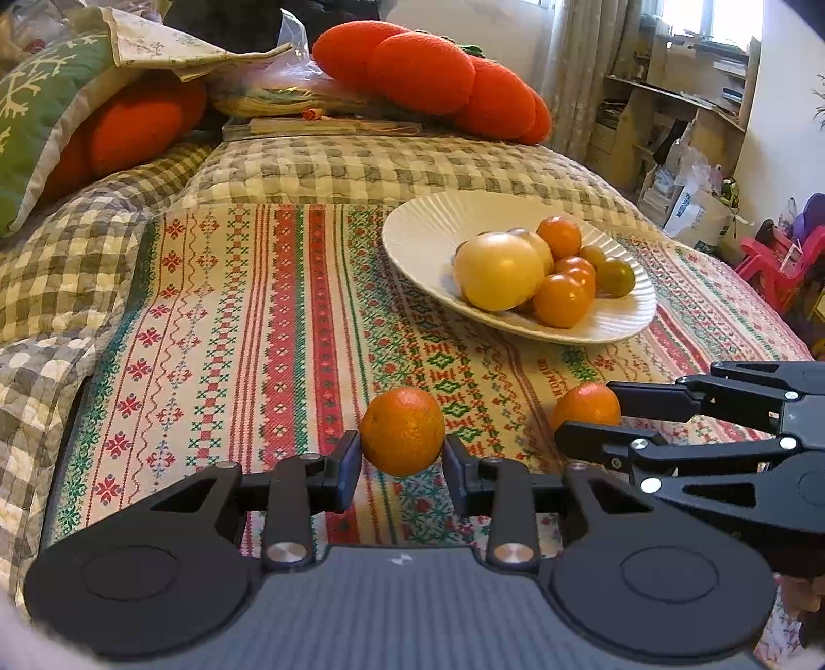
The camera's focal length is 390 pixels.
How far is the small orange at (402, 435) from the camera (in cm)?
15.2
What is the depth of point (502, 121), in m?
0.42
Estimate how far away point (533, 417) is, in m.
0.21
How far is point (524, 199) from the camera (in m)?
0.35
